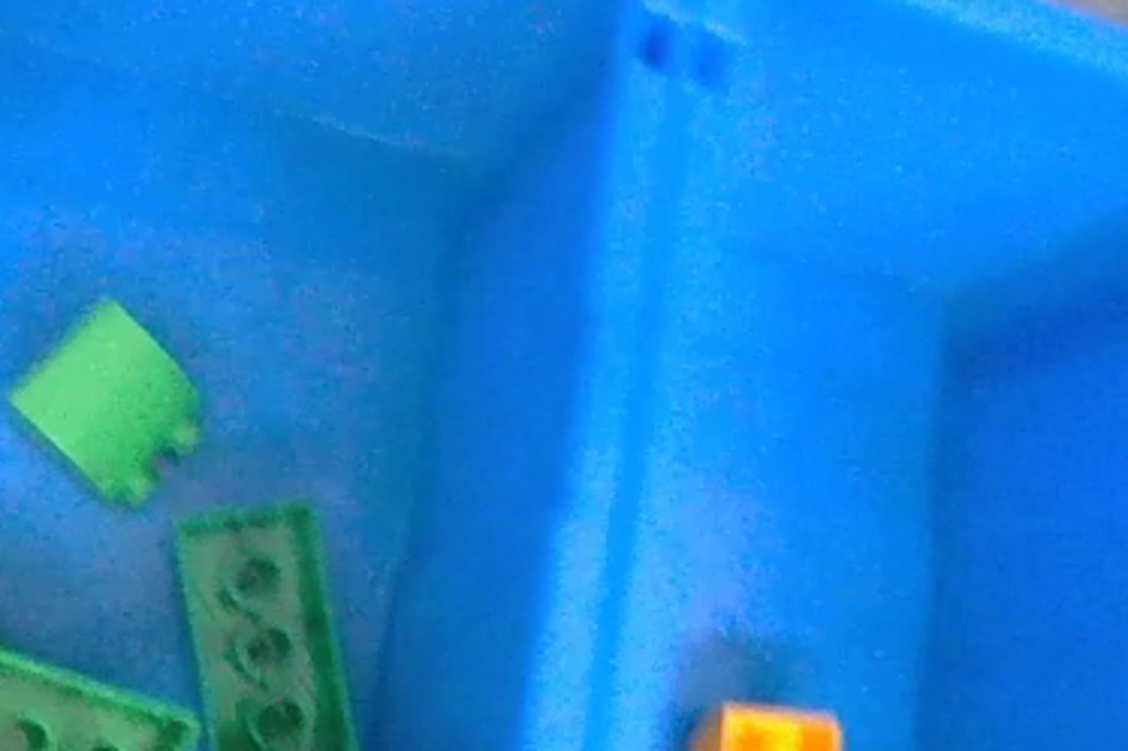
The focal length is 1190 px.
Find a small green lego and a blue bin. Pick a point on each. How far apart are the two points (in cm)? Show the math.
Small green lego: at (251, 562), depth ≈ 27.1 cm
Blue bin: at (734, 435), depth ≈ 32.7 cm
Difference in the image plane ≈ 12.8 cm
Depth difference = 32.7 − 27.1 = 5.6 cm
Total distance = √(difference in the image plane² + depth difference²) = √(12.8² + 5.6²) = 14.0 cm
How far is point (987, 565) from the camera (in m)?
0.316
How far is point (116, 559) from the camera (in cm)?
27.8
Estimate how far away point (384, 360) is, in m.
0.302
